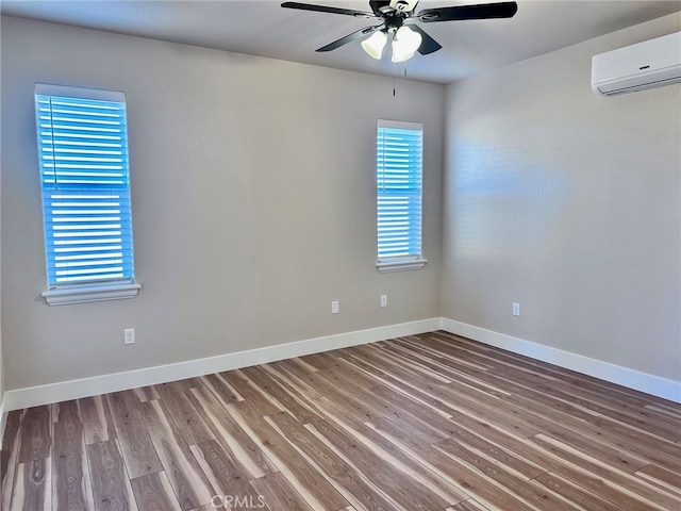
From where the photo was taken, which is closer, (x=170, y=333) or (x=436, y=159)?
(x=170, y=333)

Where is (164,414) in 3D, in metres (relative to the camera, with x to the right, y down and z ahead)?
(-1.19, 1.07, 3.02)

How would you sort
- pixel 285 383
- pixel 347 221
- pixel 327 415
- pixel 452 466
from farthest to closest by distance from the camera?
pixel 347 221 > pixel 285 383 > pixel 327 415 > pixel 452 466

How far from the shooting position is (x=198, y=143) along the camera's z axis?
3.60 m

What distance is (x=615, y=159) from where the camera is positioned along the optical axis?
3.38m

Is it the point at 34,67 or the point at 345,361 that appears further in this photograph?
the point at 345,361

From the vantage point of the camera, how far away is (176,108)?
350cm

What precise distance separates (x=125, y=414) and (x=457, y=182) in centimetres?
372

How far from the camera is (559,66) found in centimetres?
370

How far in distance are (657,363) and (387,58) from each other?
3157 millimetres

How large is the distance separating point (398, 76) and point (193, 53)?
6.55 feet

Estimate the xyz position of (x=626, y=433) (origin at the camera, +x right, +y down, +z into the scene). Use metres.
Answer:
(1.74, 1.09, 2.73)

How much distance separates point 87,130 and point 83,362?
1684 mm

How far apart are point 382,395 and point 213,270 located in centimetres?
170

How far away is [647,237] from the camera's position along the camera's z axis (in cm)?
324

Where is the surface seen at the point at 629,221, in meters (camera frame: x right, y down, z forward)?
(2.15, -0.25, 3.33)

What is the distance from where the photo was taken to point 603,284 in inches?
139

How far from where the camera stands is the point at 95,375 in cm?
334

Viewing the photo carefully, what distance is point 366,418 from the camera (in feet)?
9.73

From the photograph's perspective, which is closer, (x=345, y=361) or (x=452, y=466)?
(x=452, y=466)

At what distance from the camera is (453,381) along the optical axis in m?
3.58

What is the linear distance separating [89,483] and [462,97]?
4.46 meters

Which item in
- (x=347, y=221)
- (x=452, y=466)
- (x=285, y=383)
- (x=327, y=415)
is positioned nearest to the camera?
(x=452, y=466)
